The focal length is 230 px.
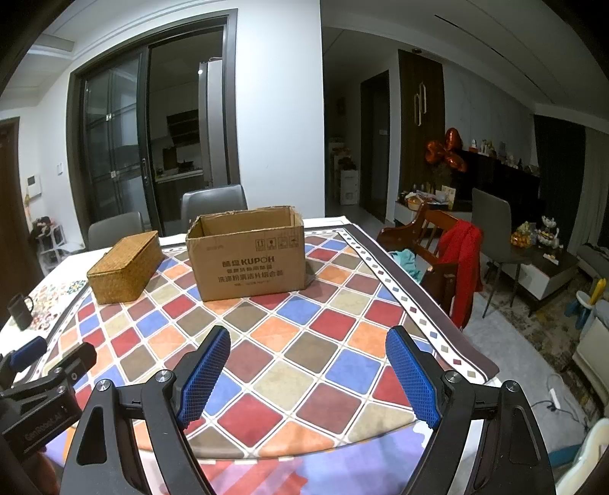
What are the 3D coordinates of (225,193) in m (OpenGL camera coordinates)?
(-0.462, 0.385, -1.222)

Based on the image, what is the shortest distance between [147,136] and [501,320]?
2.982m

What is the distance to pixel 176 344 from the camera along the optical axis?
14.26 inches

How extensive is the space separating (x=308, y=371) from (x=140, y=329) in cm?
35.6

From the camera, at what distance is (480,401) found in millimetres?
57

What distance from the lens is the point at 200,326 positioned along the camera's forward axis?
16.01 inches

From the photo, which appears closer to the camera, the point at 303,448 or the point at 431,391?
the point at 431,391

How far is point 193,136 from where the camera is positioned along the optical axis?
3103 millimetres

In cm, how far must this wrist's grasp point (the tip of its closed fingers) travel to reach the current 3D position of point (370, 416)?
21.6

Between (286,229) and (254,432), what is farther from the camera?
(286,229)

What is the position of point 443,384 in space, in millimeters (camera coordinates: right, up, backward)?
(50, -46, -68)

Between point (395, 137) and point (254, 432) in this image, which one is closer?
point (254, 432)

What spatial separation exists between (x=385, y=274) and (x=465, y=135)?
308.8 cm

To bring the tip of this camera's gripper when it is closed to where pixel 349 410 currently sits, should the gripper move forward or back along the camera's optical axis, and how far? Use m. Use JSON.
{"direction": "forward", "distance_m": 0.130}

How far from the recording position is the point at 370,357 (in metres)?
0.342

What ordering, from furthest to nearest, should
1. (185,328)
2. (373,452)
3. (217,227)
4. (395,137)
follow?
(395,137) → (217,227) → (185,328) → (373,452)

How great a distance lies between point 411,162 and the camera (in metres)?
2.380

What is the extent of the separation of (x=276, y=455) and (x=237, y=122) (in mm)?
1651

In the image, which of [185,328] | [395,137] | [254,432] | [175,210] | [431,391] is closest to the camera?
[431,391]

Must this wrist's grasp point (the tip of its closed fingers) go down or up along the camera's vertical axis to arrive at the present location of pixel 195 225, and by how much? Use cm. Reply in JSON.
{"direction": "up", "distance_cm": 11.8}

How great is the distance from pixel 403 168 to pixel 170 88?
364.6 cm

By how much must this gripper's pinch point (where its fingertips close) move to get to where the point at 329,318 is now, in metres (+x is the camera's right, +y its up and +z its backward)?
(0.040, -0.069, -0.300)

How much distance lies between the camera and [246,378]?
31.1cm

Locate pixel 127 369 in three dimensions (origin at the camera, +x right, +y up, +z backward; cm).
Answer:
(-31.9, -19.0, -29.2)

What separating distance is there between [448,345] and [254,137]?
5.085 ft

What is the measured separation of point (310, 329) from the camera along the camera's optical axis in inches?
15.91

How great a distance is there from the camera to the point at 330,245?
0.713 meters
